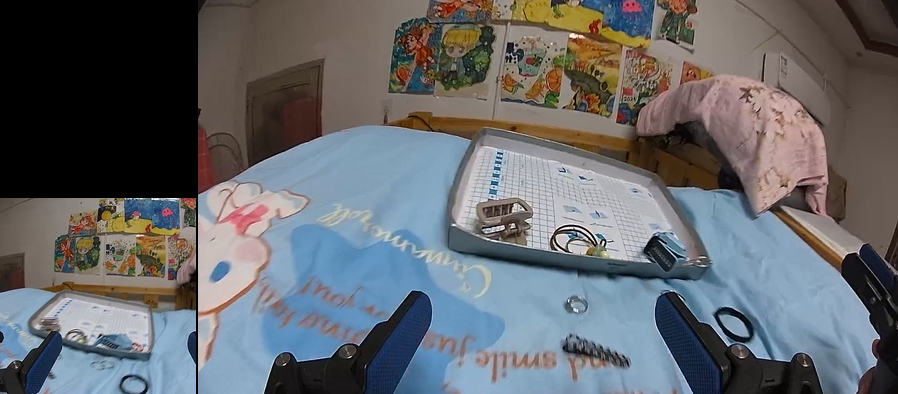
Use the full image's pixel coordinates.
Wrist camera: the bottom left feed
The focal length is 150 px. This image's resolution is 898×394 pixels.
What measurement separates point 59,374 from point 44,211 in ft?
5.587

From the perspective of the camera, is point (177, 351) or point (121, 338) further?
point (121, 338)

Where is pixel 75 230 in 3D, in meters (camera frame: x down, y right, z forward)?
(-0.620, -0.235, 1.354)

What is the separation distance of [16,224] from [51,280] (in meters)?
0.969

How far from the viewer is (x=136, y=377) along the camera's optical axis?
9.79 inches

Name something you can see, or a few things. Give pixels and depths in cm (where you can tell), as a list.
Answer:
- black hair tie (133, 384)
- grey tray (150, 320): 45.2 cm
- wooden bed rail (122, 293): 125.6 cm

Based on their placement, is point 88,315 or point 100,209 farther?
point 100,209

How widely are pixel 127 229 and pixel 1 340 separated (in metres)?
1.263

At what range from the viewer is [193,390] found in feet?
0.526

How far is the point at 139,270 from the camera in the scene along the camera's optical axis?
1226 millimetres

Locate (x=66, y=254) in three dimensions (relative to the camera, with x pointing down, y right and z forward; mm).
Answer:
(-395, -312, 1420)

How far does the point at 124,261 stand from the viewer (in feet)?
4.114

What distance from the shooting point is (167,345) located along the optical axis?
338 millimetres

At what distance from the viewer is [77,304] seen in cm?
56.0

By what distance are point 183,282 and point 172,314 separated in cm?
58.6

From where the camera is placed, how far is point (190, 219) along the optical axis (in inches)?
39.39

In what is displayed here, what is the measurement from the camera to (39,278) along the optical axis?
5.155 ft

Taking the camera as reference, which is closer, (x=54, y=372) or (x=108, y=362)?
(x=54, y=372)
